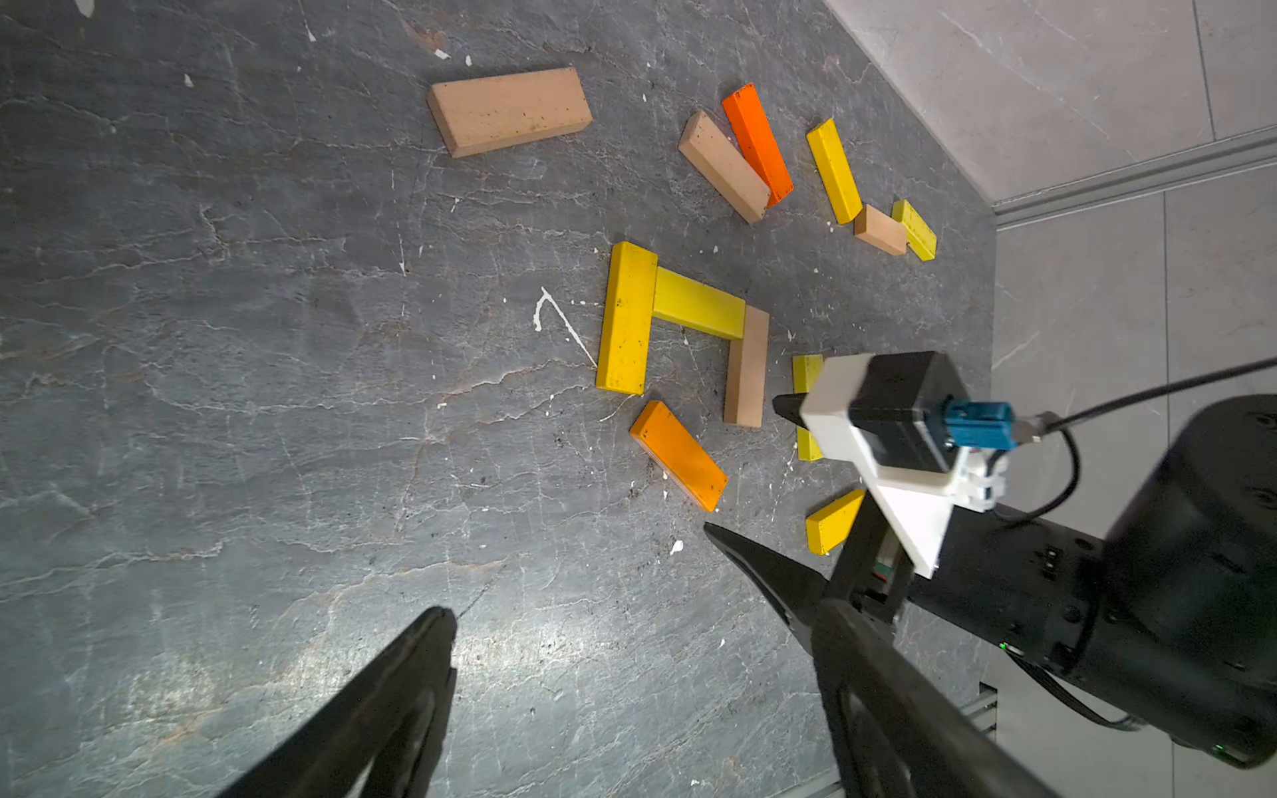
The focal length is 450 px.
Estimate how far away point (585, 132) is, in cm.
28.7
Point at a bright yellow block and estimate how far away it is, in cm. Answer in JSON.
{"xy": [827, 145], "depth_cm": 42.2}
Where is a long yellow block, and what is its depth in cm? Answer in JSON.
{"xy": [632, 280], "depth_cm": 28.8}
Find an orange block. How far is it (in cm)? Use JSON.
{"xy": [662, 436], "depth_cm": 30.2}
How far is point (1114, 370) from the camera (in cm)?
64.3
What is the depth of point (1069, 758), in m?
0.607
